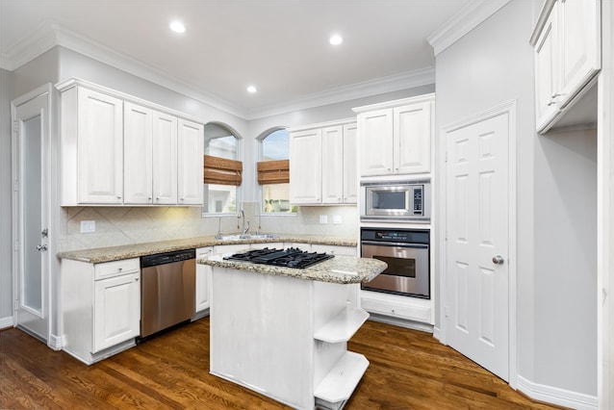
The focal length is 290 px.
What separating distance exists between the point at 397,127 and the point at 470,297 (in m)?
1.89

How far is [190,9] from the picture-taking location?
8.09 ft

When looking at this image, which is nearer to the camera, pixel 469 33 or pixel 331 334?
pixel 331 334

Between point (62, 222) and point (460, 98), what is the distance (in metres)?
3.98

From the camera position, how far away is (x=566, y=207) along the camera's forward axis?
1.96 meters

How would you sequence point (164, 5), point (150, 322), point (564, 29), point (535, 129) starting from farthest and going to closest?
point (150, 322) → point (164, 5) → point (535, 129) → point (564, 29)

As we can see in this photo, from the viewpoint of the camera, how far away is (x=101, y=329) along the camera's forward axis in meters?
2.53

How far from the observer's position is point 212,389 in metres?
2.17

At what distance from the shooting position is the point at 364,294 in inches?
137

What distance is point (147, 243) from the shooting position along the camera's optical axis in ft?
11.4

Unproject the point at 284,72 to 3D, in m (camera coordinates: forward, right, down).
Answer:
(3.67, -0.29, -1.68)

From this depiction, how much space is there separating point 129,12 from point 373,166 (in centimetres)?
279

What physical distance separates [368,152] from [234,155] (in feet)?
8.38

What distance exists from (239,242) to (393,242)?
194 cm

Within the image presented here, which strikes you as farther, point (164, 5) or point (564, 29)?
point (164, 5)

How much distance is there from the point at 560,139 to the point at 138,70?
415 cm

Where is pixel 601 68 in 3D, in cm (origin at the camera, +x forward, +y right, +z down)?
(101, 103, -48)

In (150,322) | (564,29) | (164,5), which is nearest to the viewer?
(564,29)

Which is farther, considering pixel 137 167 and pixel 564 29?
pixel 137 167

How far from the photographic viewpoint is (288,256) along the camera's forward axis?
7.44ft

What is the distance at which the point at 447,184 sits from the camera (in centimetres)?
287

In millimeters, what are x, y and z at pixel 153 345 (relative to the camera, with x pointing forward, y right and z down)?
(2876, -1528, 1404)

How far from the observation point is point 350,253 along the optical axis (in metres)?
3.58
